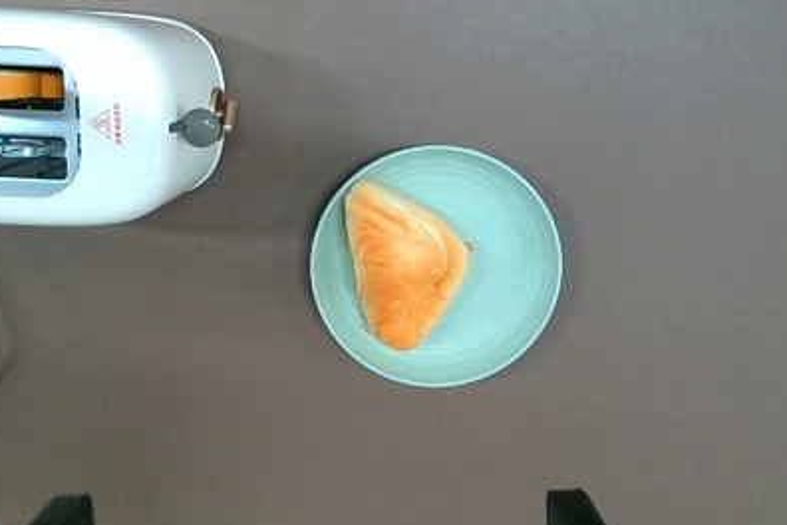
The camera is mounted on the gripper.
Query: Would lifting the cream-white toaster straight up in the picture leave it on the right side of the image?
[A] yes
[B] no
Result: B
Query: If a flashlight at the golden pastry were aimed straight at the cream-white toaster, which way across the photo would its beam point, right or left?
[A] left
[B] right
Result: A
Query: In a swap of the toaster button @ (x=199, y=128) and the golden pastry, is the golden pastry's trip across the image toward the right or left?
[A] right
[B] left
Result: B
